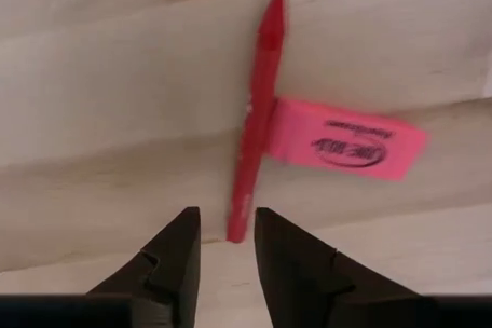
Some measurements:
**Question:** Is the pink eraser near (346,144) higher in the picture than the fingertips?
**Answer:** Yes.

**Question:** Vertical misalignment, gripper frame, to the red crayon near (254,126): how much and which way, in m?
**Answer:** 0.027 meters up.

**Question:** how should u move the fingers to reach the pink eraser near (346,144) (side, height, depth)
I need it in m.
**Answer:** 0.037 meters right, 0.022 meters up, 0.011 meters forward.

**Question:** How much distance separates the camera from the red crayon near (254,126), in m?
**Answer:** 0.111 meters.

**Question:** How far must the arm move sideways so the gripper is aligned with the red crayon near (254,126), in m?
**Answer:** 0.007 meters right.

